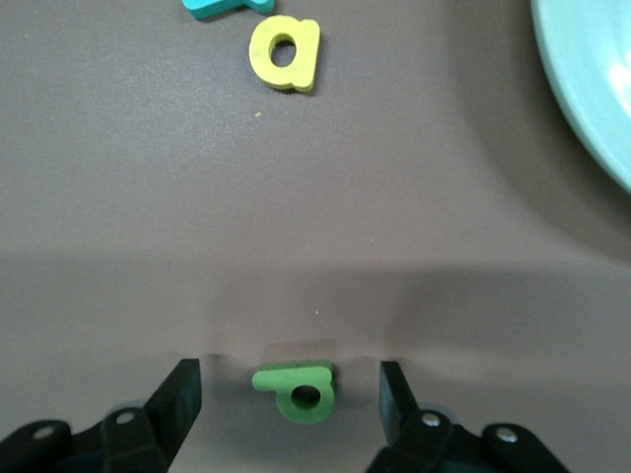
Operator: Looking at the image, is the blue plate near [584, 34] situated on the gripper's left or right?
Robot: right
